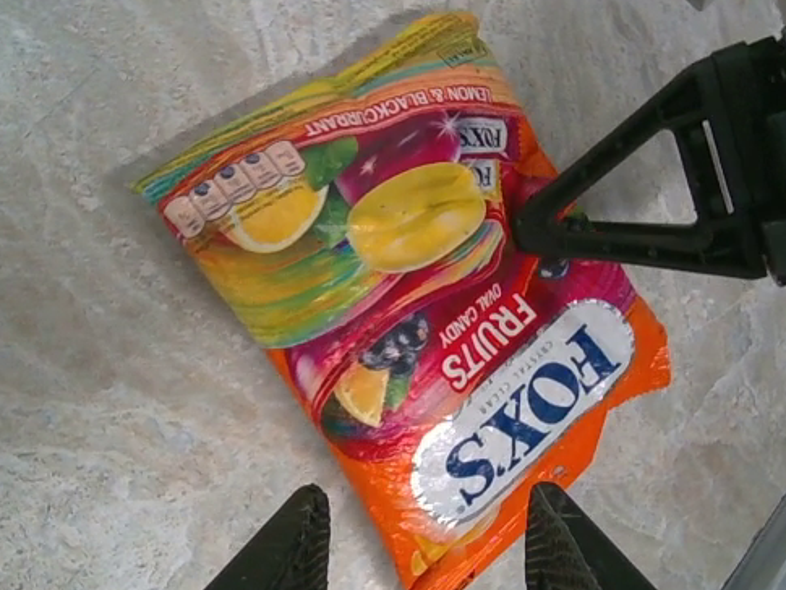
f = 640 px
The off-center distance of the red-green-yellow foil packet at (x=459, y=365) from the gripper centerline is 1.1 cm right.
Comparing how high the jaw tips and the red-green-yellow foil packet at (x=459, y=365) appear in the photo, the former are lower.
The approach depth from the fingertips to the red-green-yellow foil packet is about 9.7 cm.
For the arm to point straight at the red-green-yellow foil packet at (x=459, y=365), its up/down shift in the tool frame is 3.6 cm down.
